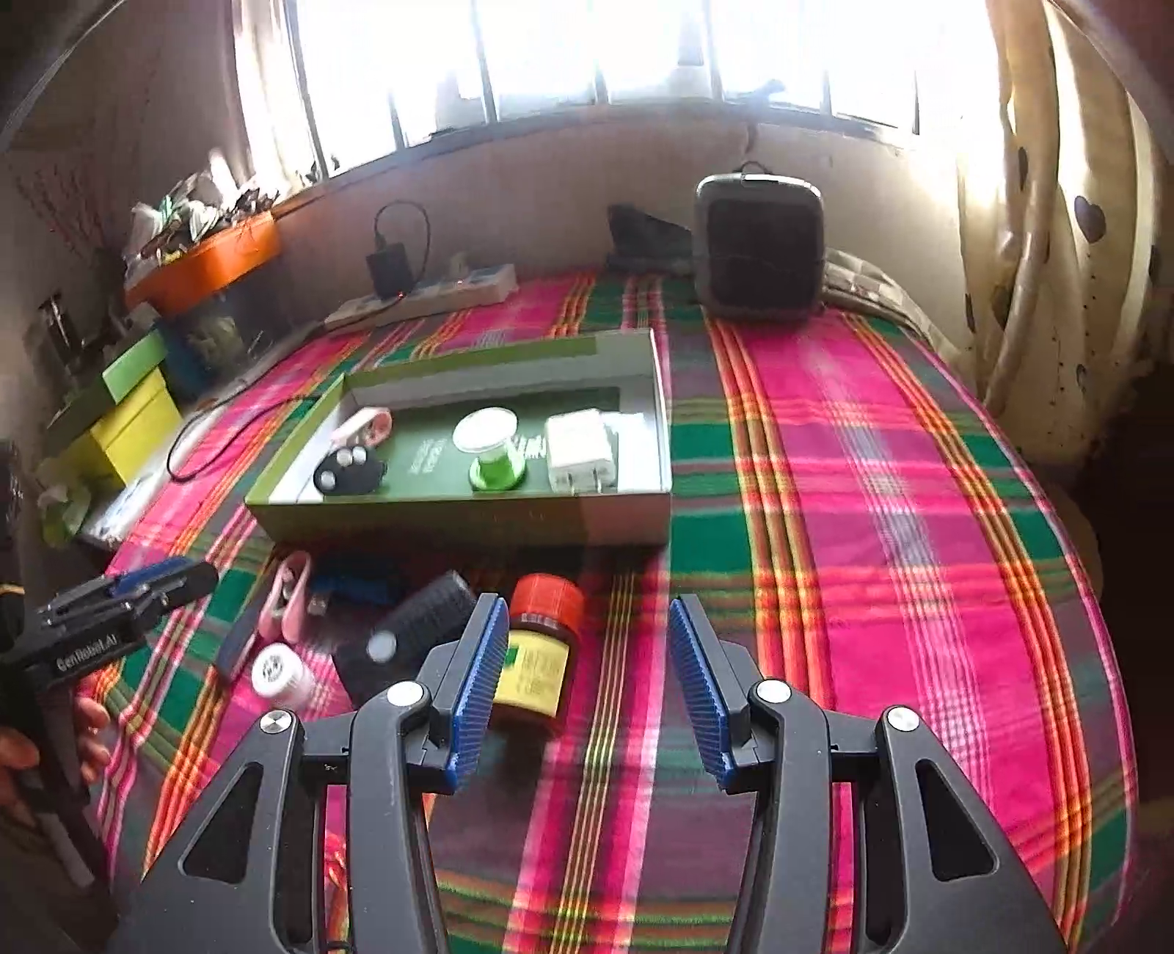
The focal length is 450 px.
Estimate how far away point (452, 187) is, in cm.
47.0
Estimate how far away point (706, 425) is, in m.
0.260
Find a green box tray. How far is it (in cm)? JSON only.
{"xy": [470, 525], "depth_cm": 20.2}
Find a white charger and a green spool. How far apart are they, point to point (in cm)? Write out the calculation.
White charger: at (580, 452), depth ≈ 22.3 cm
Green spool: at (494, 448), depth ≈ 21.9 cm
Offset across the image ≈ 4.3 cm
Depth offset = 22.3 − 21.9 = 0.4 cm
Total distance = √(offset across the image² + depth offset²) = √(4.3² + 0.4²) = 4.3 cm
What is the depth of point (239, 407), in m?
0.406
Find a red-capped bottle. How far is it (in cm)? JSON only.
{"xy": [540, 646], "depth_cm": 14.1}
